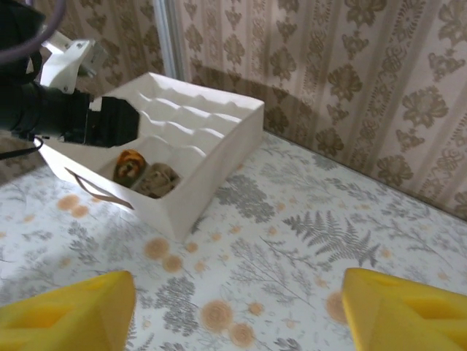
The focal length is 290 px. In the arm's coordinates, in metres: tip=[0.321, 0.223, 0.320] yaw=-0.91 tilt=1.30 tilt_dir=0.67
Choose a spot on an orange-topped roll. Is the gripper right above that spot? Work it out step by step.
Orange-topped roll: pixel (129, 167)
Going straight down, the gripper lands: below the picture
Gap right in the picture ≈ -0.174 m
Gap up in the picture ≈ 0.311 m
Picture right, in the arm's axes = (cos(yaw), sin(yaw)) = (cos(-0.91), sin(-0.91)) = (0.614, -0.790)
Picture up, in the arm's axes = (-sin(yaw), cos(yaw)) = (0.790, 0.614)
Move = gap right · picture right + gap up · picture up = -0.174 · (0.614, -0.790) + 0.311 · (0.790, 0.614) = (0.139, 0.328) m
Target = tip + move = (0.321, 0.223) + (0.139, 0.328) = (0.460, 0.551) m
Distance to move = √(0.139² + 0.328²) = 0.356 m
Lined up (within 0.02 m)? 0.356 ≥ 0.02, so no
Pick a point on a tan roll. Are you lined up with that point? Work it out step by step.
Tan roll: pixel (159, 179)
Going straight down, the gripper lands: below the picture
Gap right in the picture ≈ -0.121 m
Gap up in the picture ≈ 0.286 m
Picture right, in the arm's axes = (cos(yaw), sin(yaw)) = (cos(-0.91), sin(-0.91)) = (0.614, -0.790)
Picture up, in the arm's axes = (-sin(yaw), cos(yaw)) = (0.790, 0.614)
Move = gap right · picture right + gap up · picture up = -0.121 · (0.614, -0.790) + 0.286 · (0.790, 0.614) = (0.152, 0.271) m
Target = tip + move = (0.321, 0.223) + (0.152, 0.271) = (0.473, 0.494) m
Distance to move = √(0.152² + 0.271²) = 0.311 m
Lined up (within 0.02 m)? 0.311 ≥ 0.02, so no
